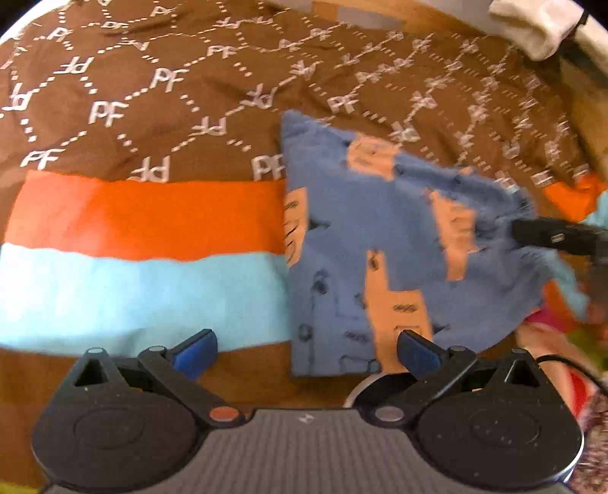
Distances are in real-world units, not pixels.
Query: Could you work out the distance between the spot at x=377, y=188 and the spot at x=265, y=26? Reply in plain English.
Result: The distance from the spot at x=377, y=188 to the spot at x=265, y=26 is 32.8 cm.
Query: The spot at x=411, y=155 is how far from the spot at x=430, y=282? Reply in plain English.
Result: The spot at x=430, y=282 and the spot at x=411, y=155 sit about 15.3 cm from each other.
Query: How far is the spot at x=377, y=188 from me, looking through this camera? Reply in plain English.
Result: The scene depth at the spot at x=377, y=188 is 19.6 cm.
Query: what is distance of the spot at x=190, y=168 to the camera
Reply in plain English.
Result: The spot at x=190, y=168 lies at roughly 20.6 cm from the camera.
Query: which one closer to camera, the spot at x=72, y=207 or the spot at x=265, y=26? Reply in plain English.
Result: Comparing the spot at x=72, y=207 with the spot at x=265, y=26, the nearer to the camera is the spot at x=72, y=207.
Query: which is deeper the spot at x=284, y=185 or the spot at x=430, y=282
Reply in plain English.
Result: Between the spot at x=284, y=185 and the spot at x=430, y=282, the more distant from the lens is the spot at x=284, y=185.
